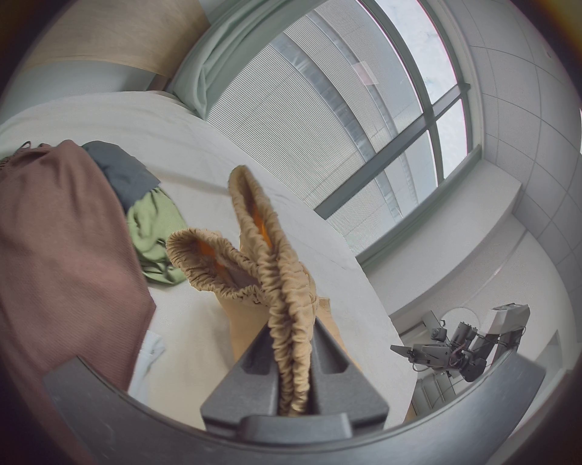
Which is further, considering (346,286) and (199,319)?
(346,286)

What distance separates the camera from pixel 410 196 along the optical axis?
1.606m

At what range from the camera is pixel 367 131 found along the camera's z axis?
1.130m

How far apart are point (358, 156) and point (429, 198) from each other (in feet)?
4.034

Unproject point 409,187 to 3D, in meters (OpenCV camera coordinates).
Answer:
(1.390, -0.529, 1.522)

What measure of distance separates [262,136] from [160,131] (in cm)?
77.0

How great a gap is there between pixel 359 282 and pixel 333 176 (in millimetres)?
933

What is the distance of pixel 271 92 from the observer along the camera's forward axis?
2.598 feet

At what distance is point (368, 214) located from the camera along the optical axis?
164.4cm

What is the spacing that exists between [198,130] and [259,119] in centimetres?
48.6

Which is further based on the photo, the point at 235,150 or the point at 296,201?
the point at 296,201

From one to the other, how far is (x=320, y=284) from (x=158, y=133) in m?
0.683

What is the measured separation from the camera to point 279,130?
982 mm

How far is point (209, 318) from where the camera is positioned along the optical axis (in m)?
0.182

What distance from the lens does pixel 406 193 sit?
61.62 inches

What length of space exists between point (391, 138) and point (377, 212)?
0.803 m

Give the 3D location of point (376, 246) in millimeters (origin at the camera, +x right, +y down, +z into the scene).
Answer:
(1119, 181, 1900)

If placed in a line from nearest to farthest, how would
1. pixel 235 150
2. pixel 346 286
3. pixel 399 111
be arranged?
pixel 346 286, pixel 235 150, pixel 399 111

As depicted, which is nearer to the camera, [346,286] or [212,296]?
[212,296]

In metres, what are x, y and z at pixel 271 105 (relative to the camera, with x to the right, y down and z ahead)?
(-0.127, -0.835, 0.851)

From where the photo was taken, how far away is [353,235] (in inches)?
70.77

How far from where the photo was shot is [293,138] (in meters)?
1.047

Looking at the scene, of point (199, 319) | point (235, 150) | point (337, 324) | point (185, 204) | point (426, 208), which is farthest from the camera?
point (426, 208)
